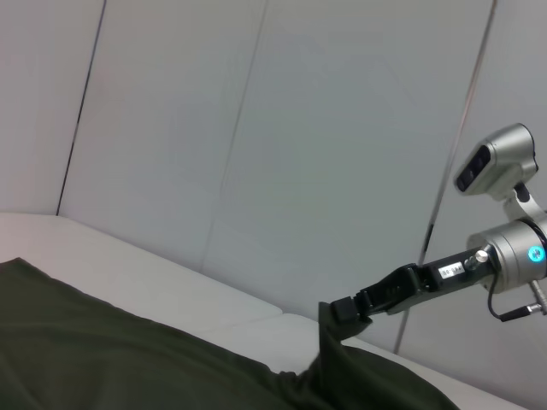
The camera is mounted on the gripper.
For the point at (149, 255) and the point at (62, 352), whose distance to the camera is larger?

the point at (149, 255)

Checking: how far is the point at (47, 51) from my camera right now?

around 1.026 m

How much larger is the depth of the point at (97, 108) than that of the point at (263, 232)?

around 0.185 m

What distance is the point at (145, 61) from the camera at?

around 1.066 m

Quick one: depth of the point at (218, 163)?

around 0.983 m

